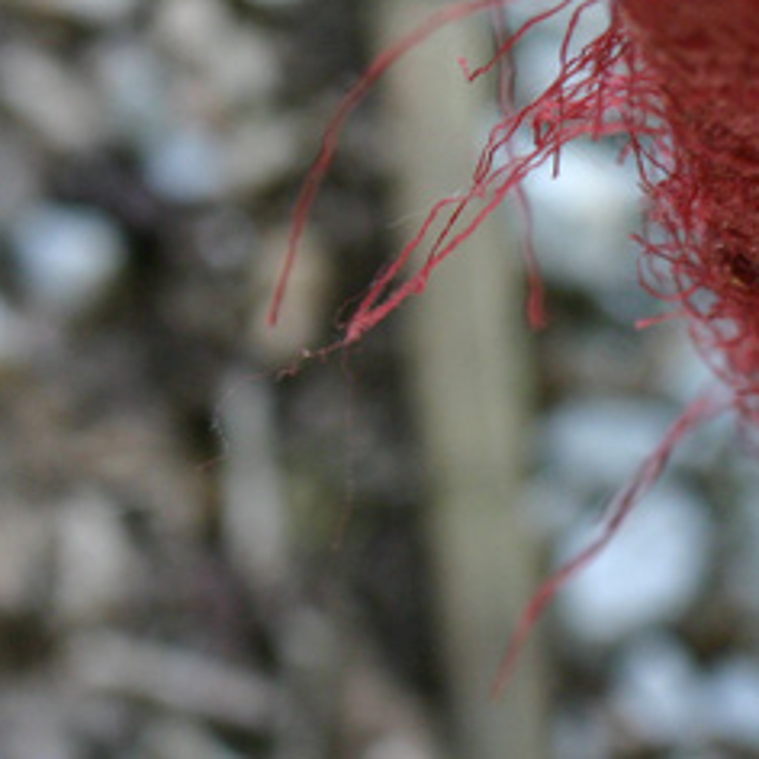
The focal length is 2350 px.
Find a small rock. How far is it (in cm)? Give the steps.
Pixel: (641, 570)
Edge pixels: (570, 635), (702, 509)
Size in the image = sqrt((702 - 570)**2 + (635 - 509)**2) = 182 px
Actual size ~ 3.5 cm
Depth = focal length * actual size / size in the image = 2350 * 3.5 / 182 = 45.2 cm
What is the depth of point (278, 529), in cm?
44.0
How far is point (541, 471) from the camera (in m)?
0.46
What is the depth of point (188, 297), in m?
0.44
